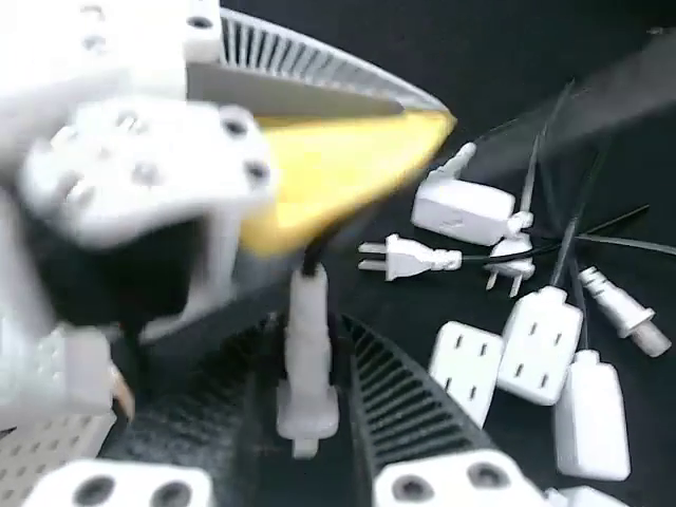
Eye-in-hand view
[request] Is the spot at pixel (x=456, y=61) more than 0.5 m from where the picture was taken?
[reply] No.
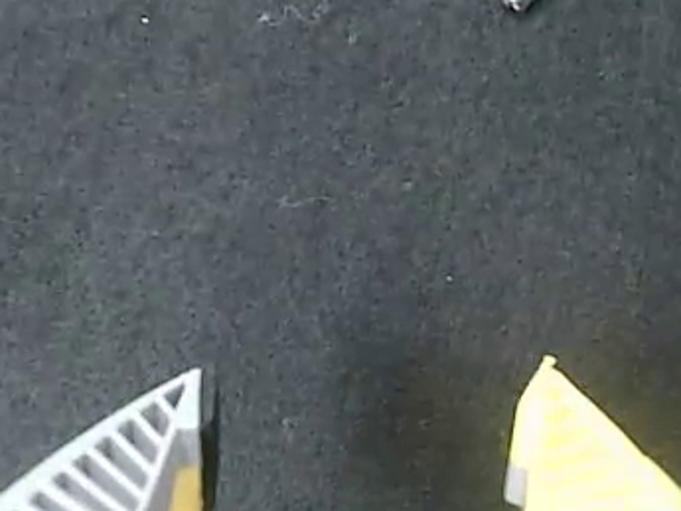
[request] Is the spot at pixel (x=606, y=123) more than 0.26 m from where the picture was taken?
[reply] No.
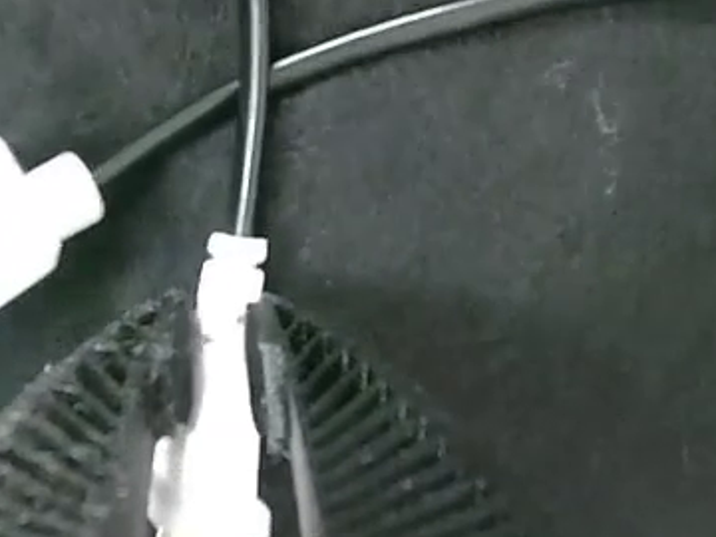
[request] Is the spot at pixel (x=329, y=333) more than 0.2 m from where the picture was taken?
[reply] No.
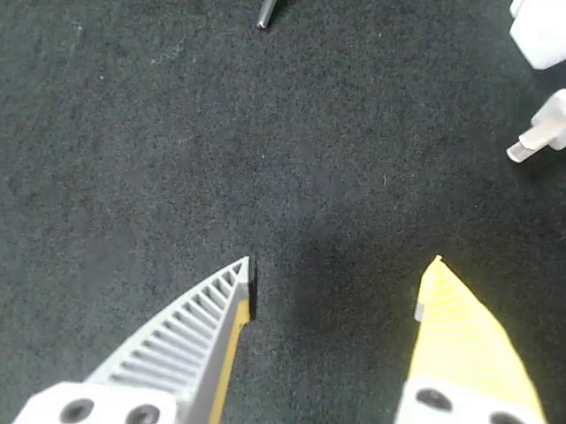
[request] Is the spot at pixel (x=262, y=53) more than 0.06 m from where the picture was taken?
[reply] Yes.
